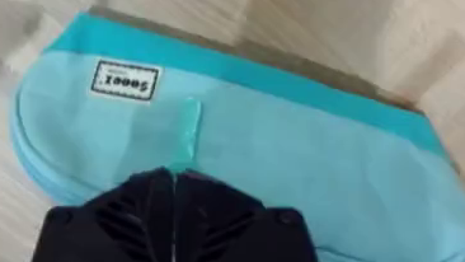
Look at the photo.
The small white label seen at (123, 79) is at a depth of 23.1 cm.
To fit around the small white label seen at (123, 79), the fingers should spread 1.8 cm.
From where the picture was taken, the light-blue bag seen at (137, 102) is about 22.6 cm away.
